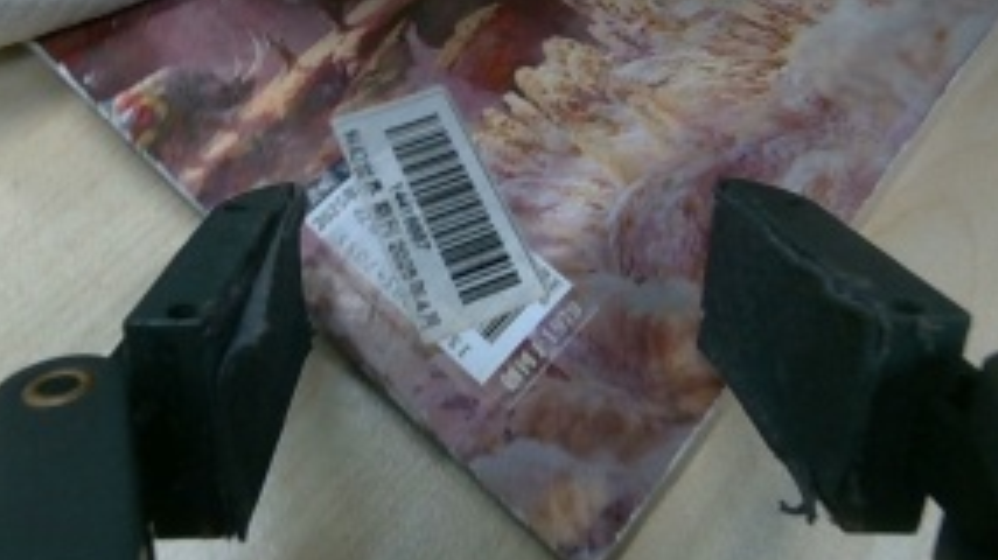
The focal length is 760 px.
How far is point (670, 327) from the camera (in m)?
0.105
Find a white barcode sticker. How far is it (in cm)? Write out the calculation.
Location: (435, 218)
Edge pixels: (376, 237), (488, 186)
Size in pixels = sqrt((488 - 376)^2 + (237 - 186)^2) = 123 px
Physical size: about 1.9 cm
Distance = focal length * physical size / size in pixels = 760 * 1.9 / 123 = 11.7 cm
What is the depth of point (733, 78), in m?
0.127
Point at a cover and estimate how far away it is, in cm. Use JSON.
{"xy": [716, 26], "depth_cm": 13.2}
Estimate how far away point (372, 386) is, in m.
0.107
